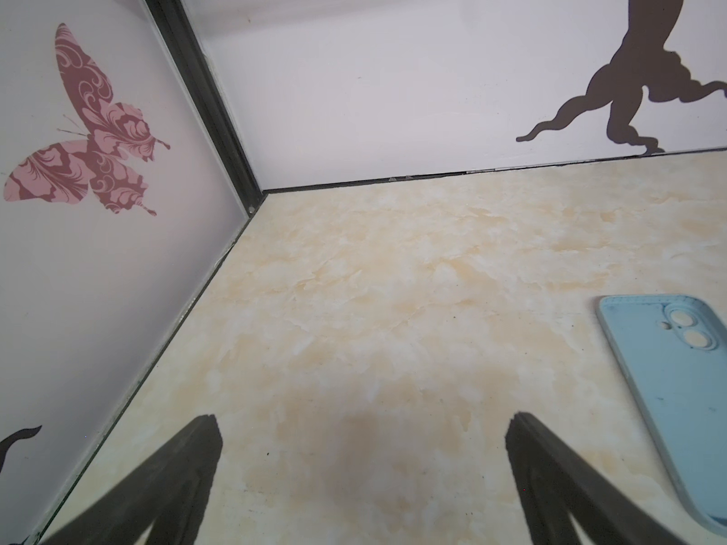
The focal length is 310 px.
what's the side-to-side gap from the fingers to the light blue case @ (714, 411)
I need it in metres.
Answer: Close to 0.231 m to the right.
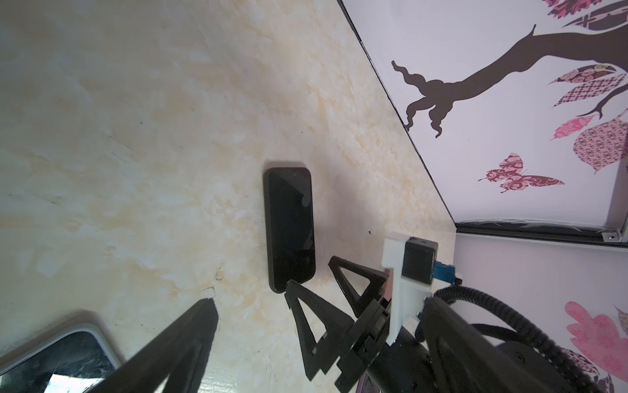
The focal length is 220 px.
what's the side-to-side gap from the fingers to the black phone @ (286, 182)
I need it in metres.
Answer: Close to 0.037 m to the left.
